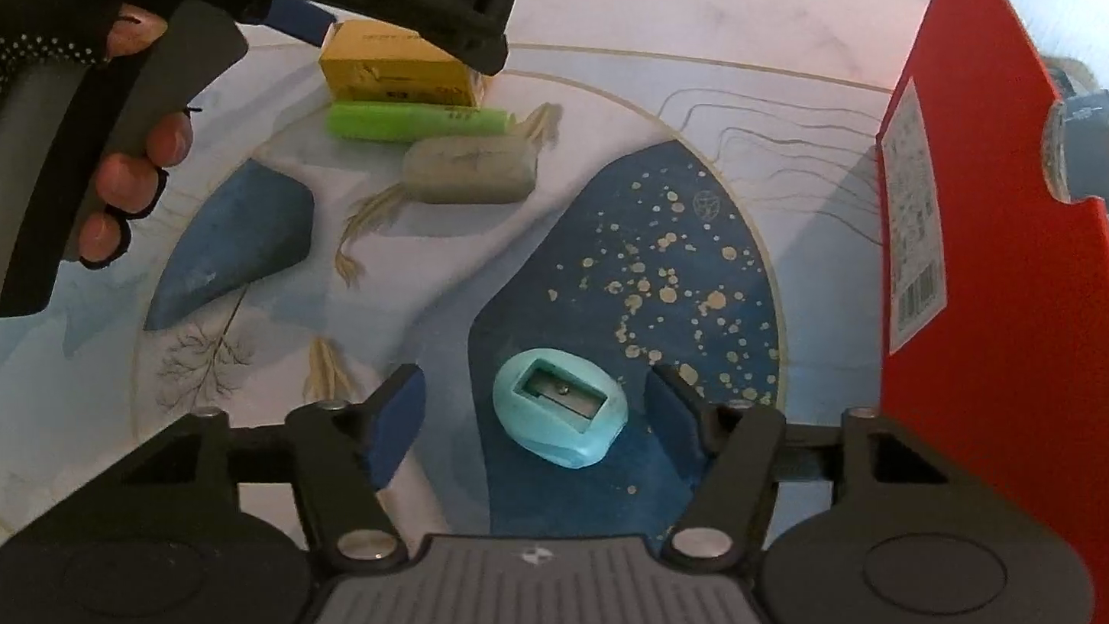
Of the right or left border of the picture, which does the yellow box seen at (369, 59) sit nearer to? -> left
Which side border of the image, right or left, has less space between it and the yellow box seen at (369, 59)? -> left
